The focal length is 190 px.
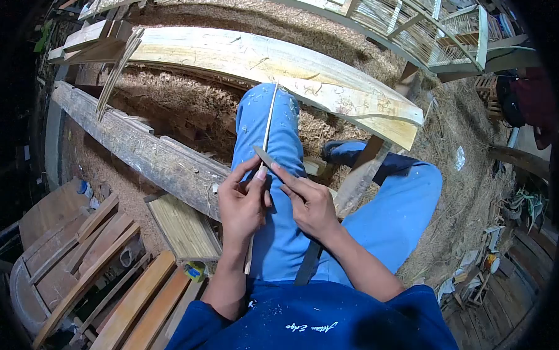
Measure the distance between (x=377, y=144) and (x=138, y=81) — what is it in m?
1.299

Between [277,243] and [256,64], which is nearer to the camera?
[277,243]

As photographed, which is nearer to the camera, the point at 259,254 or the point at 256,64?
the point at 259,254

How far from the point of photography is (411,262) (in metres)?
1.062

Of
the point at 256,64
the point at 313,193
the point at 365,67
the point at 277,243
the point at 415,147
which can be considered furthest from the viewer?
the point at 415,147

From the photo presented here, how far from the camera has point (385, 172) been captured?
1.810ft

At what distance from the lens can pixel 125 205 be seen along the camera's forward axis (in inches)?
46.50

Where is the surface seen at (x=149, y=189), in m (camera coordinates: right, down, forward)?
(-0.902, 0.090, 1.097)

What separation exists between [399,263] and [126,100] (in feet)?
5.940

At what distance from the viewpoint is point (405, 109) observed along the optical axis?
35.2 cm

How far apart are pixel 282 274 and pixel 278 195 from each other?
15.9 cm

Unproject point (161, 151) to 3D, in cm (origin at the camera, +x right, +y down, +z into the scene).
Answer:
(-34.4, -7.3, 47.7)

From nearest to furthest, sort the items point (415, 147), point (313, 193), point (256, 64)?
point (313, 193), point (256, 64), point (415, 147)

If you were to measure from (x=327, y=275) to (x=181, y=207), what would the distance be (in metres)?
0.707

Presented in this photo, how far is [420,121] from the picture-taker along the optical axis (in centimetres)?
35.1

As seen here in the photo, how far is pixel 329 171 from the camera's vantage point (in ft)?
2.890

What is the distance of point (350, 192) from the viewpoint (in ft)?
1.723

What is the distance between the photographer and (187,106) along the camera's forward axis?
0.798 metres

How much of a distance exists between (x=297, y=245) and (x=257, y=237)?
0.251ft

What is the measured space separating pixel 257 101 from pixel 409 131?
354mm

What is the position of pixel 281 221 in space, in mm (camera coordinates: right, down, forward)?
(3, 81, 327)

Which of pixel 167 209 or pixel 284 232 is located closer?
pixel 284 232

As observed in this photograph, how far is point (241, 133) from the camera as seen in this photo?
0.341 metres
